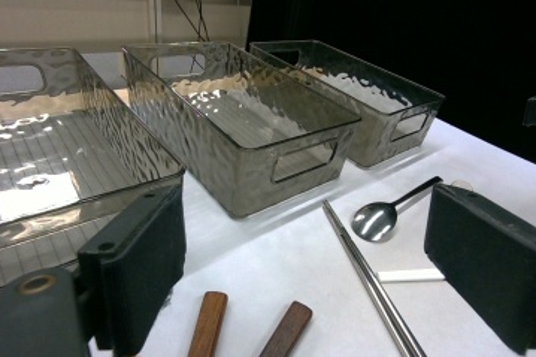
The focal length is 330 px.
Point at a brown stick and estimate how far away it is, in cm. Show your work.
Pixel: (293, 324)
Edges: (276, 327), (296, 340)
Size in pixels = √((296 − 276)² + (340 − 327)²) = 24 px
Actual size ≈ 1.5 cm
Distance from the camera = focal length × actual size / size in pixels = 330 × 1.5 / 24 = 20.6 cm
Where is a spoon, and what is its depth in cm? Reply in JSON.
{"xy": [374, 220], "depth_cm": 31.7}
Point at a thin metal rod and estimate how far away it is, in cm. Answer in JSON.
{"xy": [393, 324], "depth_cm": 23.6}
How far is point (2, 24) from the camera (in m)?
0.774
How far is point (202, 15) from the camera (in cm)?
109.1
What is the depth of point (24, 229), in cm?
16.3
